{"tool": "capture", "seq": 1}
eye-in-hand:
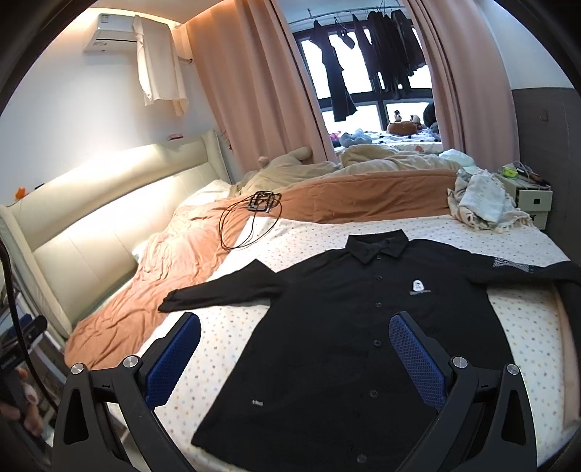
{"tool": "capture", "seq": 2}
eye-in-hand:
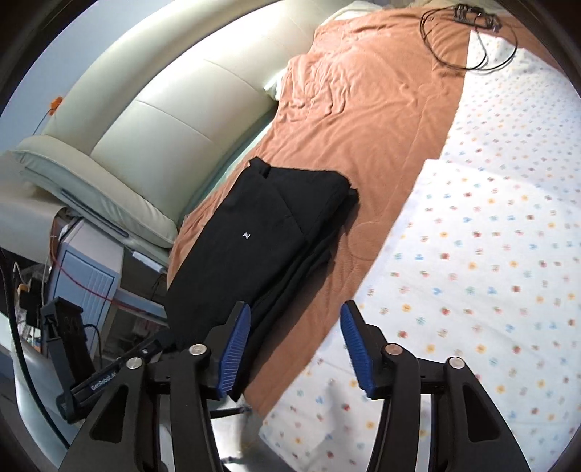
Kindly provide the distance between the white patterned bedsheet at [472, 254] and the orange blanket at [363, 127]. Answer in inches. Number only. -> 11.9
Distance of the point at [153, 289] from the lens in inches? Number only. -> 23.7
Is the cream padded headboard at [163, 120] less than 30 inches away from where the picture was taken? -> yep
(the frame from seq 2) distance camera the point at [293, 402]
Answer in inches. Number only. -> 7.3
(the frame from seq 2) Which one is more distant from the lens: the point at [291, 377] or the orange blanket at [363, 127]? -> orange blanket at [363, 127]
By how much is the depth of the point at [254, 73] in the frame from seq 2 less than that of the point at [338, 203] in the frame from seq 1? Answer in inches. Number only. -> 14.2
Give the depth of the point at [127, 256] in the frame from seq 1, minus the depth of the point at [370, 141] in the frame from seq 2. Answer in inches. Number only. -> 23.0
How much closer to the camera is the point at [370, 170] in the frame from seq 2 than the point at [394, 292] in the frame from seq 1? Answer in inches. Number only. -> 6.7
